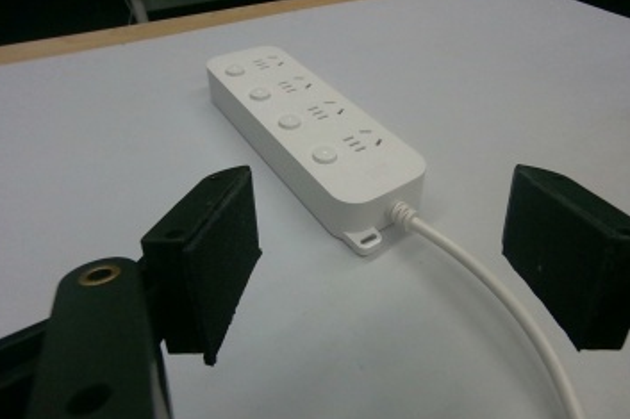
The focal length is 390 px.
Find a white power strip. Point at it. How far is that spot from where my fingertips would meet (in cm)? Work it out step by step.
Where the fingertips would meet: at (372, 192), depth ≈ 10.8 cm
White power strip: at (348, 168), depth ≈ 23.0 cm
Ahead = object depth − fingertip depth = 23.0 − 10.8 = 12.2 cm
Right of the fingertips ≈ -0.9 cm
Down from the fingertips ≈ -1.9 cm
Distance = √(ahead² + right² + down²) = √(12.2² + (-0.9)² + (-1.9)²) = 12.4 cm
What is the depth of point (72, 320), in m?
0.060
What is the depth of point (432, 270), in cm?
21.9
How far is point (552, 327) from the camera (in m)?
0.197
